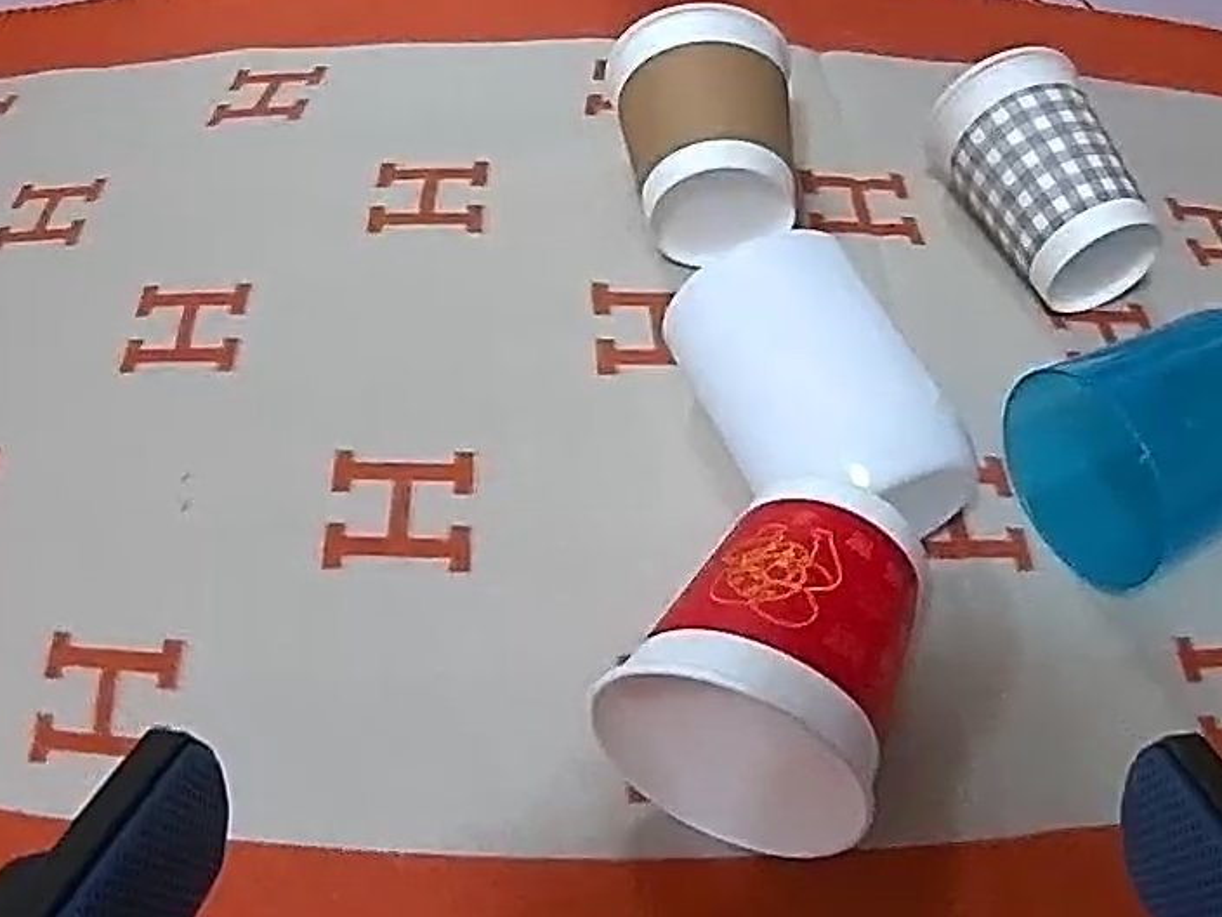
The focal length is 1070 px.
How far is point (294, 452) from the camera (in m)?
0.332
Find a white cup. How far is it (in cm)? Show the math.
Position in the image: (787, 349)
Opposite edges: (730, 456), (904, 341)
Size in the image = √((904 − 730)² + (456 − 341)²) = 209 px
Actual size ≈ 6.0 cm
Depth = focal length × actual size / size in the image = 1070 × 6.0 / 209 = 30.7 cm
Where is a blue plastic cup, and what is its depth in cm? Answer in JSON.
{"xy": [1153, 443], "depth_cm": 27.5}
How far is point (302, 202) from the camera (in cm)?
40.7
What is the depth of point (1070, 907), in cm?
25.3
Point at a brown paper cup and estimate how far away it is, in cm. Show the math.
Position in the image: (700, 82)
Opposite edges: (627, 146), (789, 115)
Size in the image = √((789 − 627)² + (146 − 115)²) = 165 px
Actual size ≈ 6.0 cm
Depth = focal length × actual size / size in the image = 1070 × 6.0 / 165 = 38.9 cm
